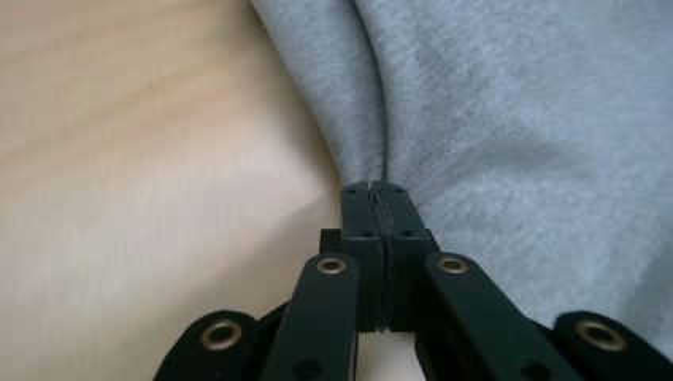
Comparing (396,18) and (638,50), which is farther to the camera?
(638,50)

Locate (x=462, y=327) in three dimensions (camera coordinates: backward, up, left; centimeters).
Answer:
(-5.6, -2.2, -2.1)

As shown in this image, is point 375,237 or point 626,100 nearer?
point 375,237

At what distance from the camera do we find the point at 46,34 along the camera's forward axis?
125mm

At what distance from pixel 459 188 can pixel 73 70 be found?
139mm

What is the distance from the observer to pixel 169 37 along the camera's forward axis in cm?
13.4

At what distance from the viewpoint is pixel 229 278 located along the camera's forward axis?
0.339 ft

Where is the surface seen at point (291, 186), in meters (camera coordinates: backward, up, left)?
(-0.118, 0.002, 0.016)

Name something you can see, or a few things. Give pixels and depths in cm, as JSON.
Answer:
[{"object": "cloth", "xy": [515, 135], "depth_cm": 12.3}]

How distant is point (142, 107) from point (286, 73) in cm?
5.3

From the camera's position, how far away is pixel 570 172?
12.2cm

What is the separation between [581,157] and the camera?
0.419 feet

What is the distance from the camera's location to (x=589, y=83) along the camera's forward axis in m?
0.158

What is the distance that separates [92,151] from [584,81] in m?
0.203

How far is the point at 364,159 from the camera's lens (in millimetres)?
105

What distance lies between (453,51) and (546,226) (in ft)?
0.228

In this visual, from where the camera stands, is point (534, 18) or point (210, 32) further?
point (534, 18)

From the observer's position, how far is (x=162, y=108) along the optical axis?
0.121m
